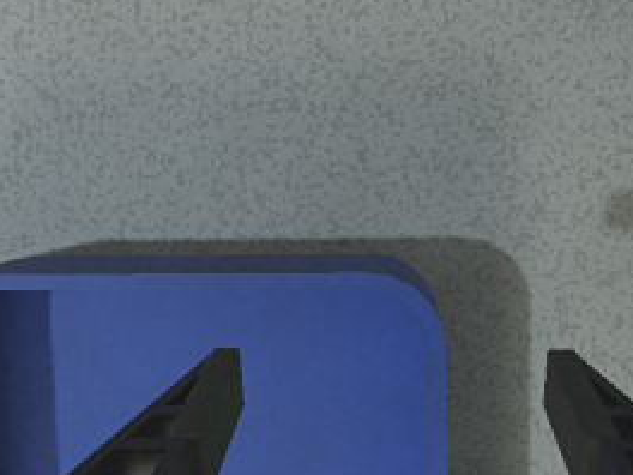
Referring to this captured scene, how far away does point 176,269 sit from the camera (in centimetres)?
29.8

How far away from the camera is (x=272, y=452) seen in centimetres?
34.7

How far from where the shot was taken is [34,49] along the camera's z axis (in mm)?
340

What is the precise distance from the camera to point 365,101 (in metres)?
0.32

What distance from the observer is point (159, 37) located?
1.087 ft

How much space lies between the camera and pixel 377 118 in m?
0.32

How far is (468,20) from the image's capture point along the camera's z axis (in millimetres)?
311
